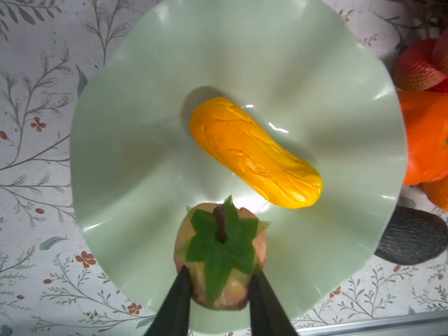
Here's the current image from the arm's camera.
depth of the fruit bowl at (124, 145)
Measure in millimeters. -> 134 millimeters
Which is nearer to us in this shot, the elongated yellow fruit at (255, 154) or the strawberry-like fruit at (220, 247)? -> the strawberry-like fruit
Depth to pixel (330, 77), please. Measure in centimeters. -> 13.4 centimeters
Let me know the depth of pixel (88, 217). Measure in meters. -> 0.125 meters
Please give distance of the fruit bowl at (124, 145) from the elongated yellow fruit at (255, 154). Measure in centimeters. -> 9.6 centimeters
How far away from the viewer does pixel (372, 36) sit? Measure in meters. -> 0.172 meters
